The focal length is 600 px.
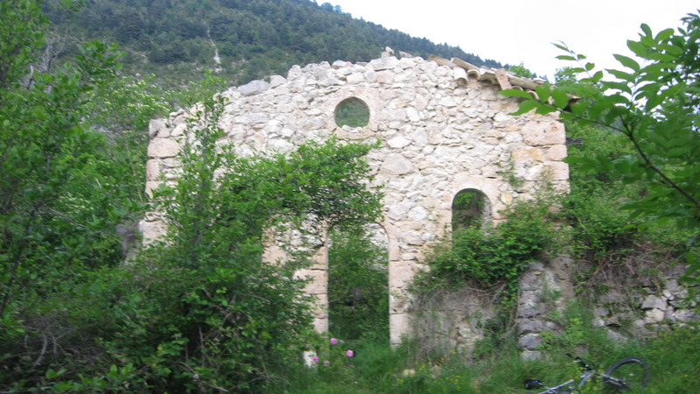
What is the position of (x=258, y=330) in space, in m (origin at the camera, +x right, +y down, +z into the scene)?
(-0.76, 1.11, 5.03)

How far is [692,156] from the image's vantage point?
7.54ft

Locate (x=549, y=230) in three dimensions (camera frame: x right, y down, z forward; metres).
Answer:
(2.65, 0.45, 7.98)

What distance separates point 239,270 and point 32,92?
1996 millimetres

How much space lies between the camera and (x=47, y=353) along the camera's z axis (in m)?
4.26

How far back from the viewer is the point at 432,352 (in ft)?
25.3

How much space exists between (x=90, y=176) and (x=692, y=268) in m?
4.90

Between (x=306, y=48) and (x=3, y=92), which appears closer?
(x=3, y=92)

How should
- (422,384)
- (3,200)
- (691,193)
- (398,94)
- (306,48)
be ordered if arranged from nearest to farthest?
(691,193), (3,200), (422,384), (398,94), (306,48)

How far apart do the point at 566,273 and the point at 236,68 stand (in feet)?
47.8

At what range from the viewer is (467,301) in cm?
808

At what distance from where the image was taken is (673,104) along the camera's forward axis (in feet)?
8.26

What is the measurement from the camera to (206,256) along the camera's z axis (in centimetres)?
487

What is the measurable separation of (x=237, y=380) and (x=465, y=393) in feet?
9.44

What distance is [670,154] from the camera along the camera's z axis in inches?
85.6

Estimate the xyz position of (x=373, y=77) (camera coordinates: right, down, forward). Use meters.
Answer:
(0.34, -1.77, 8.93)

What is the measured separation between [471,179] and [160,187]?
5.27 meters

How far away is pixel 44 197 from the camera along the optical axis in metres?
3.86

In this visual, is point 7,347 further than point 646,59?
Yes

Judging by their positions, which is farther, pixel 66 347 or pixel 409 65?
pixel 409 65

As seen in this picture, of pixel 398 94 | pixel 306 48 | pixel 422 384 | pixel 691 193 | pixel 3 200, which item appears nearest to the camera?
pixel 691 193

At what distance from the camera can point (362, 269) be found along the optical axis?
1067 centimetres

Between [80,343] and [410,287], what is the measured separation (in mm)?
4615
